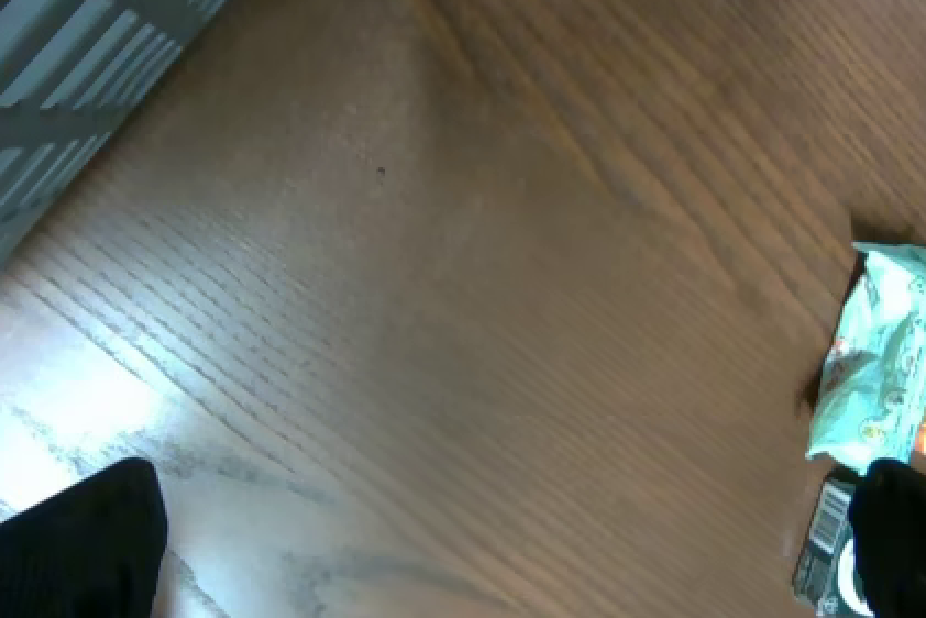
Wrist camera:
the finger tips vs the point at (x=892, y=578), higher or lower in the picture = higher
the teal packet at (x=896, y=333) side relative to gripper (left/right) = right
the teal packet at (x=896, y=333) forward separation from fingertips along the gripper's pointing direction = 21 centimetres
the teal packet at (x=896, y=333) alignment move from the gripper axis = right 18 centimetres; down 11 centimetres
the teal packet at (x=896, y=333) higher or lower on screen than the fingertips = higher
